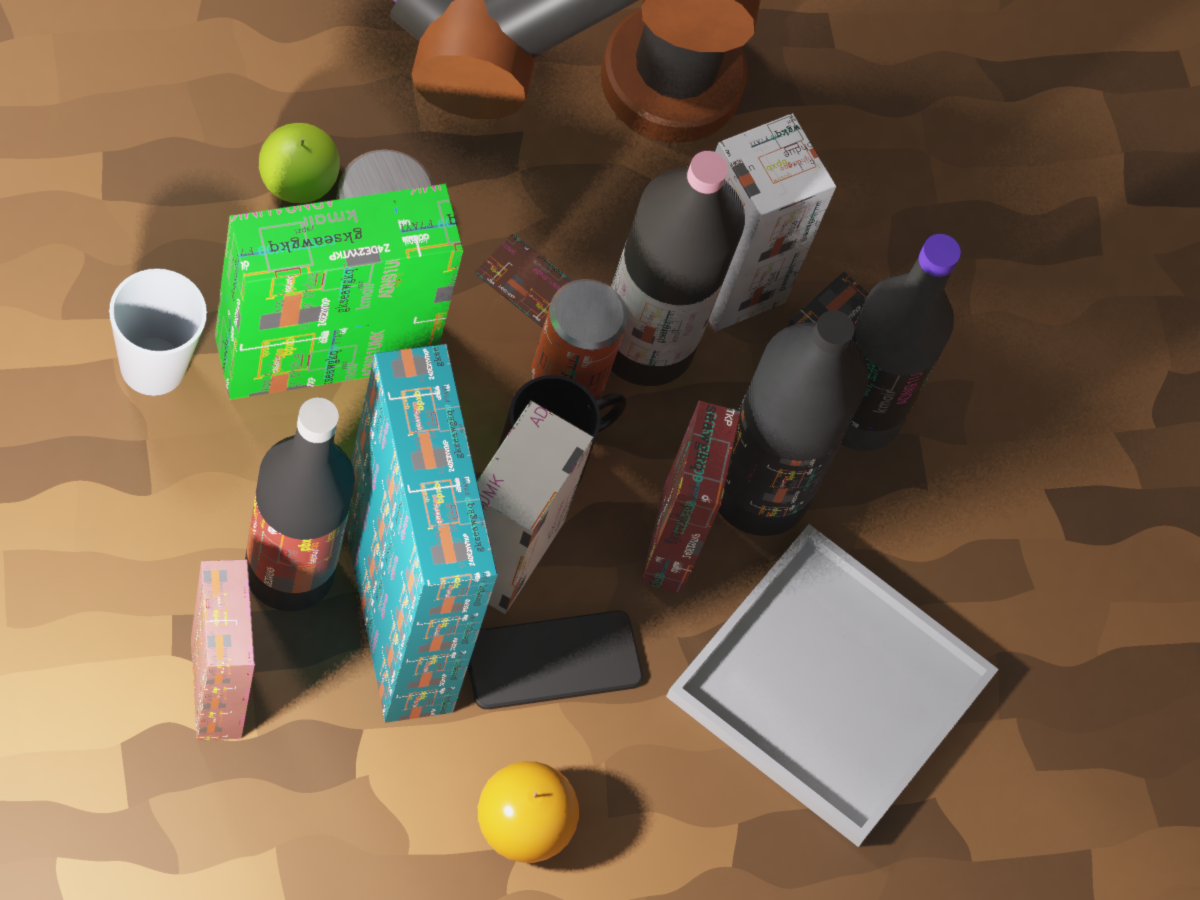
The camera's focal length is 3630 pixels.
Could you estimate how far the point at (380, 570) is from the camera in cm? Tell me briefly. Answer: Close to 291 cm.
Could you estimate how far the bottle near (902, 342) is from the camera in cm? Tell me briefly. Answer: Close to 298 cm.
Could you estimate how far the card near (523, 277) is from the camera in cm? Tell me briefly. Answer: Close to 318 cm.
Could you estimate how far the point at (639, 744) is from the camera in cm? Tell me briefly. Answer: Close to 301 cm.
Could you estimate how far the box near (418, 533) is from the camera in cm? Tell me briefly. Answer: Close to 274 cm.
Could you estimate how far the point at (572, 325) is from the camera in cm? Tell me briefly. Answer: Close to 303 cm.
